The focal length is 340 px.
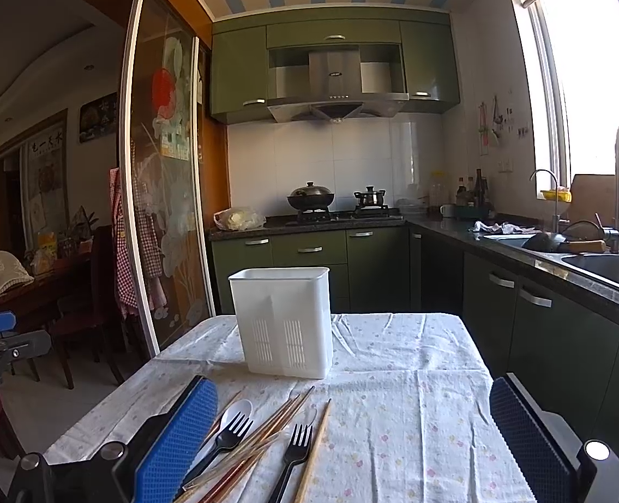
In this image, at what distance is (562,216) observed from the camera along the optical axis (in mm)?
1124

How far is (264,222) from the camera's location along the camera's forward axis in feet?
7.715

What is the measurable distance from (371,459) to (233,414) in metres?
0.188

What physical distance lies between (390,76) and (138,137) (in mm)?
1931

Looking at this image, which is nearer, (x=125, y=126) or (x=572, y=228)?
(x=572, y=228)

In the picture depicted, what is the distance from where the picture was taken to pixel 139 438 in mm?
72

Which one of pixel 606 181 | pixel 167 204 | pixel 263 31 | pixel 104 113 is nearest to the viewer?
pixel 606 181

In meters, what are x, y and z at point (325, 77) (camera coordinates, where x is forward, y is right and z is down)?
(2.137, 0.082, -1.226)

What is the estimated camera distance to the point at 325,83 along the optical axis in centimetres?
214.4

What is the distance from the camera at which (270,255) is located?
2.115 m

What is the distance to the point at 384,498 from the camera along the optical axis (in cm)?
23.9

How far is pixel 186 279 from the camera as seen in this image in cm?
177.5

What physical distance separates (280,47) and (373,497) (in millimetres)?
2463

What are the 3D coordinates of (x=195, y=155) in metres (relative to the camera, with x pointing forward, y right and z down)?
(1.945, -0.710, -0.602)

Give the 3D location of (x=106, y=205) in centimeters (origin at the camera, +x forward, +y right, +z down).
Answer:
(263.0, -184.1, -45.7)

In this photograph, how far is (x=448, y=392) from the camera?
1.296 ft

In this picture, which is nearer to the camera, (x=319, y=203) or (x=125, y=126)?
(x=125, y=126)

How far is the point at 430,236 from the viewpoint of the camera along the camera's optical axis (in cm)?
160.1

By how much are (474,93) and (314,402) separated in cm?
224.6

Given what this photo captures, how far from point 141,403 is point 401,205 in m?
2.358

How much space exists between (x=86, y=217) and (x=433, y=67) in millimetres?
3132

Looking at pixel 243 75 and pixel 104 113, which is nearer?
pixel 243 75

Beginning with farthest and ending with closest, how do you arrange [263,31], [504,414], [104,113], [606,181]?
[104,113] → [263,31] → [606,181] → [504,414]
